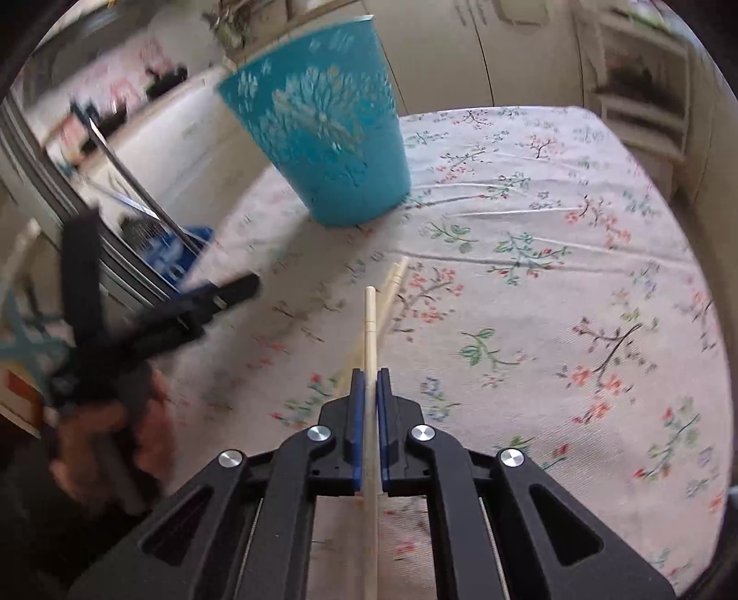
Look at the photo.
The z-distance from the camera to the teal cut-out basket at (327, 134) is 0.164 m.
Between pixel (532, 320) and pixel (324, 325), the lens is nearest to pixel (532, 320).
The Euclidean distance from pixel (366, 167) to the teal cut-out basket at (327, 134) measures 0.041 m.
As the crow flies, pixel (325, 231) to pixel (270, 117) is 0.117 m.
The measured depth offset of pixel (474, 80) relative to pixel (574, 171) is 0.574 m.
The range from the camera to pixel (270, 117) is 0.149 m.
